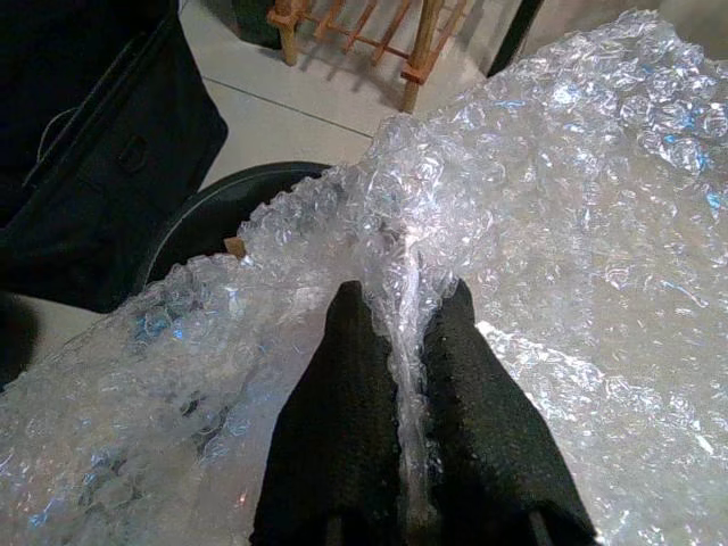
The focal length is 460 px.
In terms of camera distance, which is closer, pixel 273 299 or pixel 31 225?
pixel 273 299

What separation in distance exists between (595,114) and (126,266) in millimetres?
494

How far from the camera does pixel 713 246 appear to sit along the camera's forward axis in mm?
118

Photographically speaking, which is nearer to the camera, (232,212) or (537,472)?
(537,472)

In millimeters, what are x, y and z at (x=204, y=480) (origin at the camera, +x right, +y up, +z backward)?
(-37, -48, -104)

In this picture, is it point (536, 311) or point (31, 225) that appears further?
point (31, 225)

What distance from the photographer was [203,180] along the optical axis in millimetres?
583

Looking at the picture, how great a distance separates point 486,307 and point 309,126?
0.571 m

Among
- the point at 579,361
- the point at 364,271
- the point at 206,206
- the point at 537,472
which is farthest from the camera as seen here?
the point at 206,206

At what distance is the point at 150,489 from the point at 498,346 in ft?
0.286

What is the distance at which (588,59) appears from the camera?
11.2 cm

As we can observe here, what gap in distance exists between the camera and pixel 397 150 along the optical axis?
0.099 m

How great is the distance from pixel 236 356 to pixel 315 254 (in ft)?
0.106

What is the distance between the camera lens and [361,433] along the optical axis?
58 mm

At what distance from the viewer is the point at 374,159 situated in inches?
3.99

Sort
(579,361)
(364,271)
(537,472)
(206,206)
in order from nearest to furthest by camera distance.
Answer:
(537,472) → (364,271) → (579,361) → (206,206)

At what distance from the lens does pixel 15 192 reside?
35.1cm

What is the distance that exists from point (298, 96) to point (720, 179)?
601 millimetres

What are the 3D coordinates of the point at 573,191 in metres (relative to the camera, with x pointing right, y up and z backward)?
(0.053, 0.020, -0.117)

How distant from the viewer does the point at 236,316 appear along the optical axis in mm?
116

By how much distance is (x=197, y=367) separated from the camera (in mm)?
112

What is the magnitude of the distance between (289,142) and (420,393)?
60.1 centimetres

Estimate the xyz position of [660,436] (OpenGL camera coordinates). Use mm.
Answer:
(70, -39, -107)
